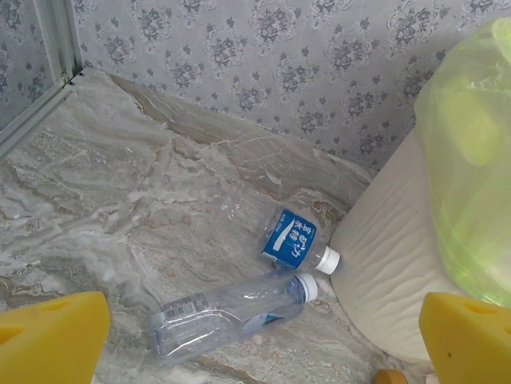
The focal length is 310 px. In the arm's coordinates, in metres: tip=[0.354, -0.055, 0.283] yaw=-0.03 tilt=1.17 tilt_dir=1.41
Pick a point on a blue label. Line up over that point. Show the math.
Blue label: pixel (290, 242)
Going straight down, the gripper lands: below the image
Gap right in the image: about 0.095 m
Gap up in the image: about 0.157 m
Image right, in the arm's axes = (cos(yaw), sin(yaw)) = (cos(-0.03), sin(-0.03)) = (1.000, -0.030)
Image up, in the arm's axes = (-sin(yaw), cos(yaw)) = (0.030, 1.000)
Move = gap right * image right + gap up * image up = 0.095 * (1.000, -0.030) + 0.157 * (0.030, 1.000) = (0.100, 0.154) m
Goal = tip + move = (0.354, -0.055) + (0.100, 0.154) = (0.454, 0.099) m
Length of the move = sqrt(0.100^2 + 0.154^2) = 0.184 m
Lined up already (within 0.02 m)? 0.184 >= 0.02, so no
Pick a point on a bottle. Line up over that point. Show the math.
Bottle: pixel (200, 323)
Going straight down, the gripper lands: below the image
Gap right in the image: about 0.005 m
Gap up in the image: about 0.060 m
Image right, in the arm's axes = (cos(yaw), sin(yaw)) = (cos(-0.03), sin(-0.03)) = (1.000, -0.030)
Image up, in the arm's axes = (-sin(yaw), cos(yaw)) = (0.030, 1.000)
Move = gap right * image right + gap up * image up = 0.005 * (1.000, -0.030) + 0.060 * (0.030, 1.000) = (0.007, 0.060) m
Goal = tip + move = (0.354, -0.055) + (0.007, 0.060) = (0.361, 0.005) m
Length of the move = sqrt(0.007^2 + 0.060^2) = 0.060 m
Lined up already (within 0.02 m)? 0.060 >= 0.02, so no
